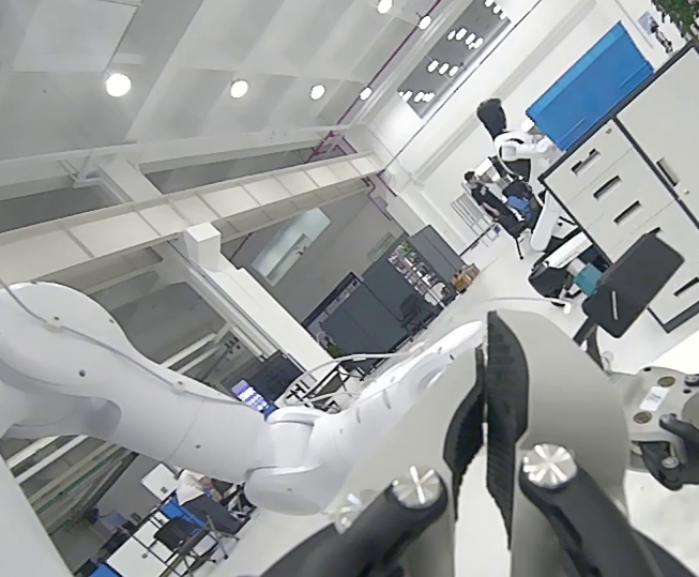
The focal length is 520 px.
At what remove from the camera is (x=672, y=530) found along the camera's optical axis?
1.119ft

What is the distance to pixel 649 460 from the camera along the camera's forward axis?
289mm

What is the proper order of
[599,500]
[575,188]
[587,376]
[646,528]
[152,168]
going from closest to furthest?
[599,500], [587,376], [646,528], [575,188], [152,168]

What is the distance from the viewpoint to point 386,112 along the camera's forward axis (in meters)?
6.557

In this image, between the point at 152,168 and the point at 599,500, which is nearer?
the point at 599,500

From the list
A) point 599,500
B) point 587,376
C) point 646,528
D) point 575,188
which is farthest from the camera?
point 575,188

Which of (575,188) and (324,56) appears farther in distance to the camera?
(324,56)

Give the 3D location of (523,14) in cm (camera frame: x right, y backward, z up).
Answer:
(195.5, -570.7, 310.5)

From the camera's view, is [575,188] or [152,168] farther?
[152,168]

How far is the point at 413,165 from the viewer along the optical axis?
6257mm

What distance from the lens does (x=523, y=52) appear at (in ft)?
18.834

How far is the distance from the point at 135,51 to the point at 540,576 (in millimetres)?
4796

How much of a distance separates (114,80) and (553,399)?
4.806 meters

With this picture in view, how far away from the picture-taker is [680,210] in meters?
1.900

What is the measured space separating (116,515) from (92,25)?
430.9 centimetres

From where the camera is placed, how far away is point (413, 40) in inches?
245.92

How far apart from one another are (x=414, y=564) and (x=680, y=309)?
243.3cm

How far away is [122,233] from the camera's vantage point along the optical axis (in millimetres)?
4682

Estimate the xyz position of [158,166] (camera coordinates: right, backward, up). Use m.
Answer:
(-1.723, -5.301, 1.152)

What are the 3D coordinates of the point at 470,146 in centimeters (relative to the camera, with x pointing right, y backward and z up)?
(142.0, -594.1, 168.9)

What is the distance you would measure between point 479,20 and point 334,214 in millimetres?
2750

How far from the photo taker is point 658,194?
6.287 feet

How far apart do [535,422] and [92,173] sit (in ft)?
17.385
